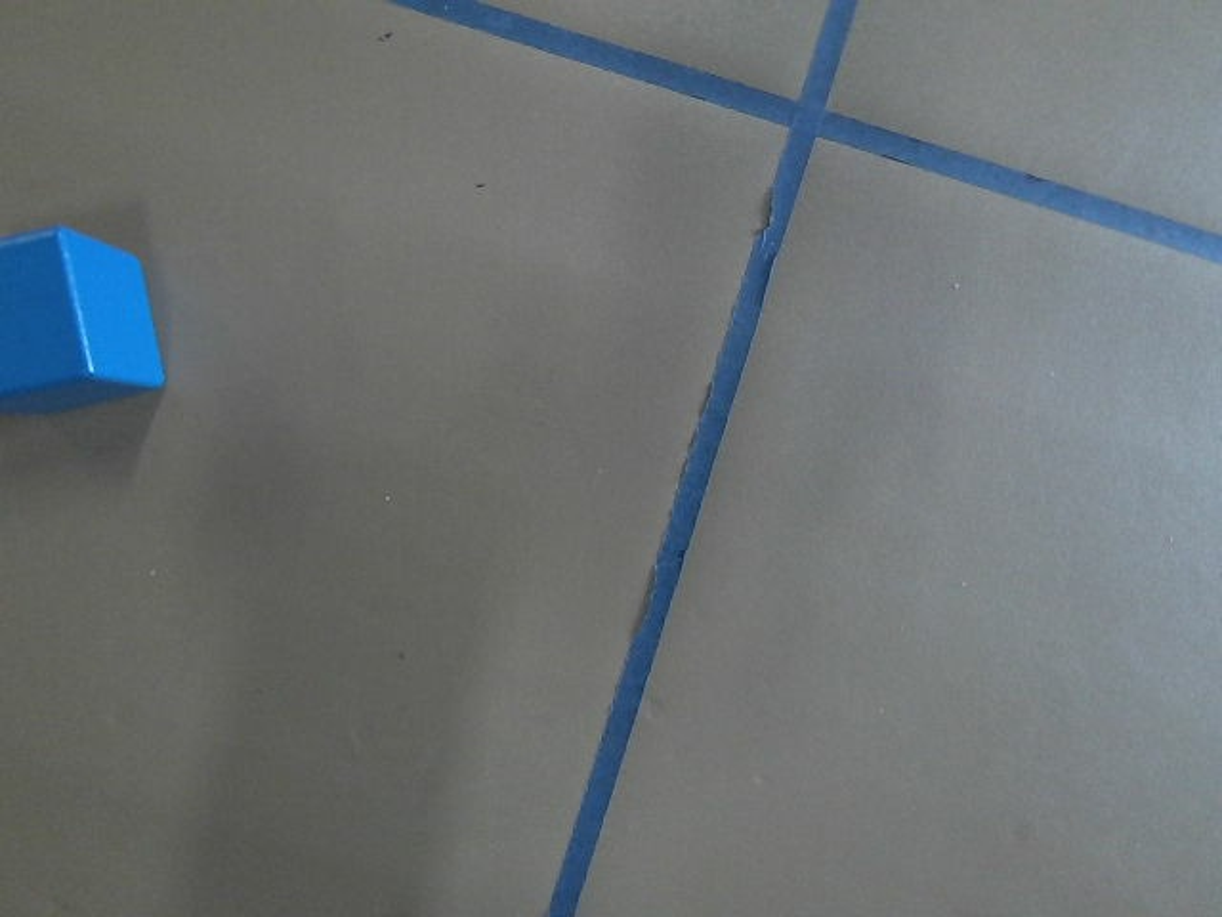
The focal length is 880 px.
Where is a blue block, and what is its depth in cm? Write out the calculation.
Pixel: (67, 318)
Edges: (83, 234), (83, 404)
Span in pixels = 404 - 234 = 170 px
Actual span ≈ 5.8 cm
Depth = focal length * actual span / span in pixels = 880 * 5.8 / 170 = 30.0 cm
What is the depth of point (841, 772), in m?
0.33
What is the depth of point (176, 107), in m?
0.32
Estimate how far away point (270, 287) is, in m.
0.33
